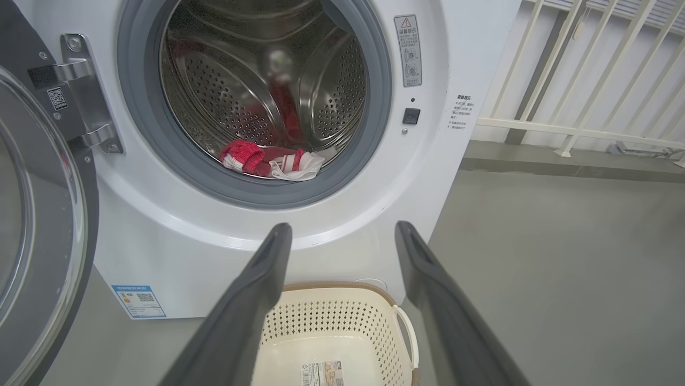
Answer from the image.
Q1. How far from the camera would you say the steel drum located at (277, 86) is? No need to be exact.
A1. It's roughly 662 millimetres from the lens.

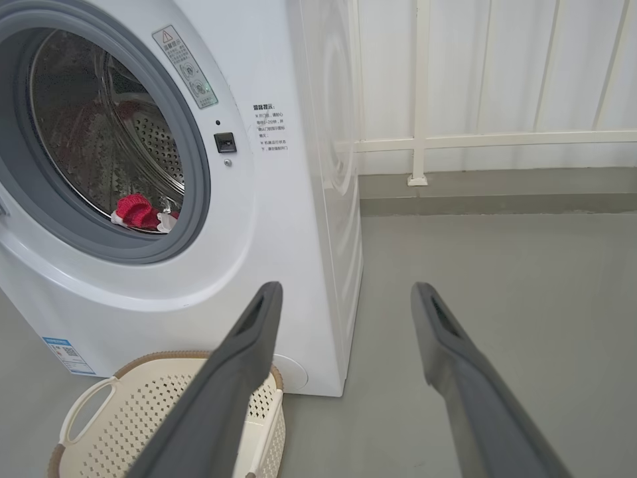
Q2. How far from the camera would you say the spot at (341, 413) is? No need to be exact.
A2. It's roughly 573 millimetres from the lens.

